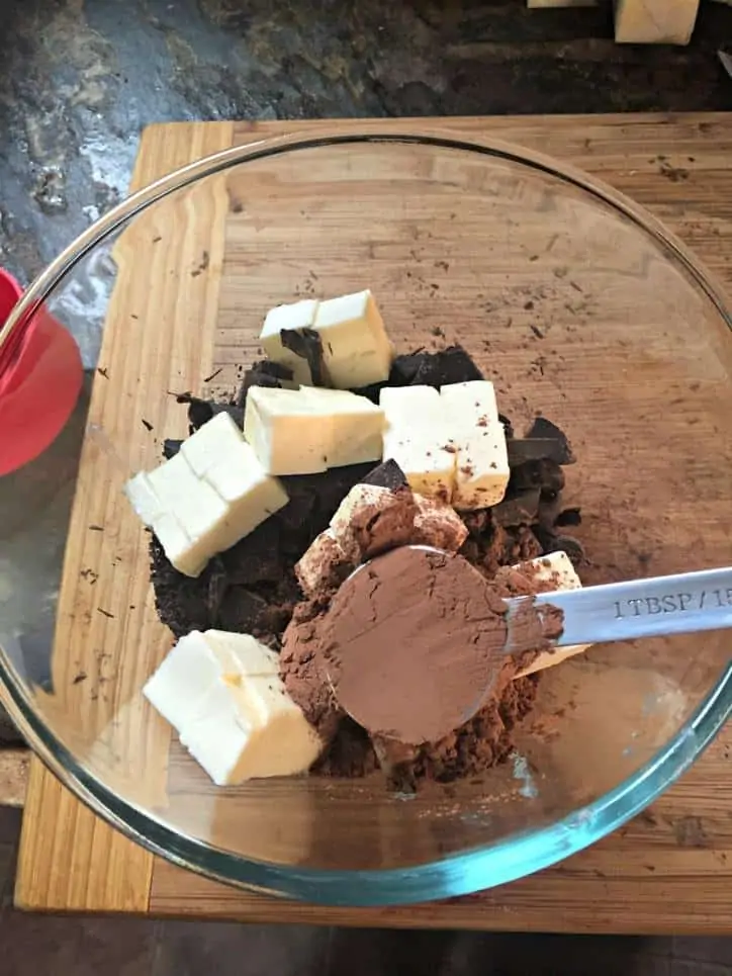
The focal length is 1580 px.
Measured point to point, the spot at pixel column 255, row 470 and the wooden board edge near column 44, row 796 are 113mm apart.
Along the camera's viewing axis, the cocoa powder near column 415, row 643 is 386mm out.
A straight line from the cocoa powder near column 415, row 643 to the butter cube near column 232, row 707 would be 51mm long.
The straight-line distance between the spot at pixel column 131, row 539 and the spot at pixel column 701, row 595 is 172mm.
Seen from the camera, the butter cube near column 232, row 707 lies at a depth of 398mm.
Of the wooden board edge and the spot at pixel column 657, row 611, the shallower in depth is the spot at pixel column 657, row 611.
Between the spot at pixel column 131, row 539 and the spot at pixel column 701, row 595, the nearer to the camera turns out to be the spot at pixel column 701, row 595.
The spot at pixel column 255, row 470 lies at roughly 427mm from the camera.
